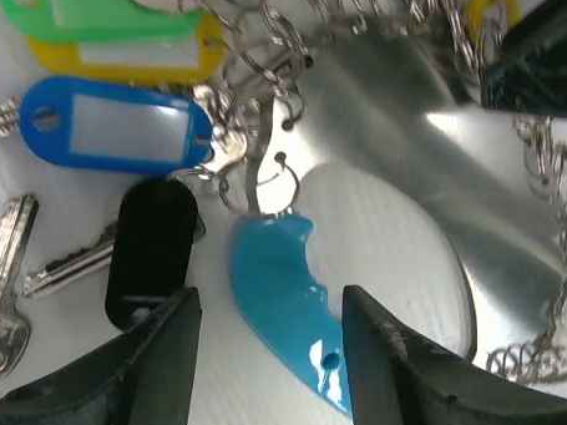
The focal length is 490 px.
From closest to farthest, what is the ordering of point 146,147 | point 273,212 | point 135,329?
point 135,329
point 146,147
point 273,212

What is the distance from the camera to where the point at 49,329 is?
5.29 inches

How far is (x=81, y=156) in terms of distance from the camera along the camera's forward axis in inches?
4.83

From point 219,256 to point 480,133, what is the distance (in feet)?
0.341

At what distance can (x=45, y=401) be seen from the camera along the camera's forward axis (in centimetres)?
6.6

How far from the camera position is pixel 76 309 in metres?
0.136

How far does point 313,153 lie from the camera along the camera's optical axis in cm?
15.4

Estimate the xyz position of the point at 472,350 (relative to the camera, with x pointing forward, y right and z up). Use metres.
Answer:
(0.201, 0.079, -0.058)

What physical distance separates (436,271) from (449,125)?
0.054 meters

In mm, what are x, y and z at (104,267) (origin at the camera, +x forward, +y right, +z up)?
(137, -51, -16)

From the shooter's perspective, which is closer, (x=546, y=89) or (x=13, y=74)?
(x=13, y=74)

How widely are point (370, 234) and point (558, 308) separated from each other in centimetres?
11.0

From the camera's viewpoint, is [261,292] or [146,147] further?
[261,292]

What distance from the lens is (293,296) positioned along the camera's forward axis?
0.156 metres

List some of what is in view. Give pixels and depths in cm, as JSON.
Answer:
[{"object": "keys", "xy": [112, 133], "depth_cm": 12.5}]

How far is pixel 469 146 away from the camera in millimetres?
177

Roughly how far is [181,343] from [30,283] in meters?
0.048

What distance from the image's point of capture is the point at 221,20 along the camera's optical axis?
0.135 metres
